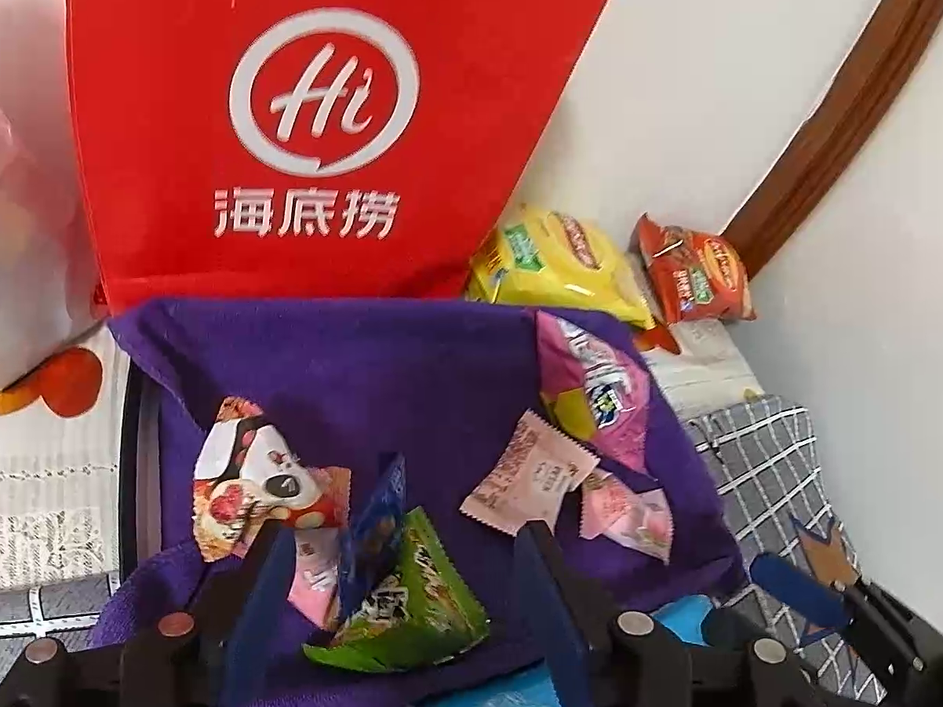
<question>Say the red paper bag at (319, 65) is blown leftward. Does it drift toward the middle or the edge of the image?</question>
<answer>the edge</answer>
<question>Of two statements, 'the red paper bag at (319, 65) is left of the centre' and 'the red paper bag at (319, 65) is right of the centre', which is true, the second or the first?</question>
<answer>the first</answer>
